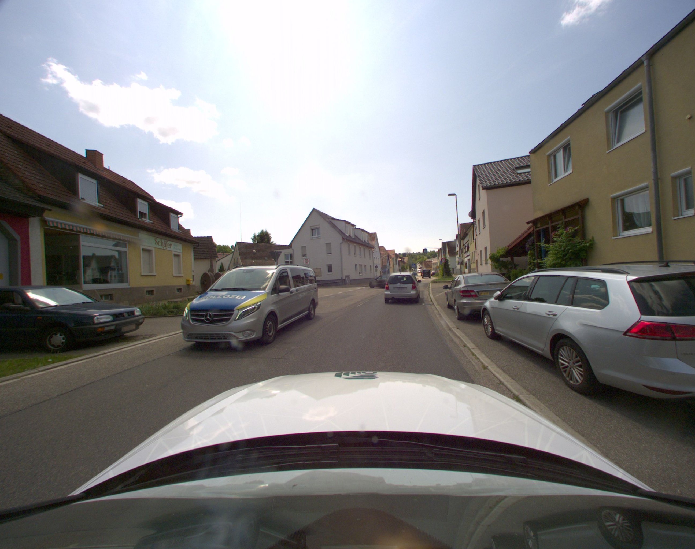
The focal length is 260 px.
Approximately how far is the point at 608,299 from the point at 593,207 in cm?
876

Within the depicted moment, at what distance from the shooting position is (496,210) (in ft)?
57.9

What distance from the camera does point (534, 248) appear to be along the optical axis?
1266 cm

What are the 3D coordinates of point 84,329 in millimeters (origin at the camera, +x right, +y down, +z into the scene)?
(-5793, 1199, 5623)

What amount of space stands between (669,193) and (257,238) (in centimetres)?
7666

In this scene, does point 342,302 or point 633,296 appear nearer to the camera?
point 633,296

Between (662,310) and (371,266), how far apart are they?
155 feet

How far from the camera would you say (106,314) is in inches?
235

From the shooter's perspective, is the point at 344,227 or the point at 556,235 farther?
the point at 344,227

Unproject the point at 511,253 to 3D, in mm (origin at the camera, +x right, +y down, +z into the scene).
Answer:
(9981, -1198, 16303)

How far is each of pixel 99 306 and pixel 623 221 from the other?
15948mm

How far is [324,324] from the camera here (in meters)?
8.06

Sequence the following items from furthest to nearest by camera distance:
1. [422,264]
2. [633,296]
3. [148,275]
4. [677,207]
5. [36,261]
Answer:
[422,264] > [148,275] > [36,261] > [677,207] > [633,296]

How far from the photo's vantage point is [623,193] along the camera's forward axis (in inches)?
308

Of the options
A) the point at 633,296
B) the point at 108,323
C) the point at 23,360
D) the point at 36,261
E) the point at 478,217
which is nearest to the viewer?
the point at 633,296

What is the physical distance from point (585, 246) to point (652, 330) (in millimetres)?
8901

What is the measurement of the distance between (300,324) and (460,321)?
4.93m

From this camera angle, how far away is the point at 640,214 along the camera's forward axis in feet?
25.1

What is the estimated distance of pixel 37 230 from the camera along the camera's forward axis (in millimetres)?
10258

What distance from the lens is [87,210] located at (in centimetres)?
1203

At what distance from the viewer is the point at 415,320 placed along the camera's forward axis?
8.54 m

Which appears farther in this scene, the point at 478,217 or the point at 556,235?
the point at 478,217

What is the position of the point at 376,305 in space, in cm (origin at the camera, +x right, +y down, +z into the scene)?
(124, 161, 1322)
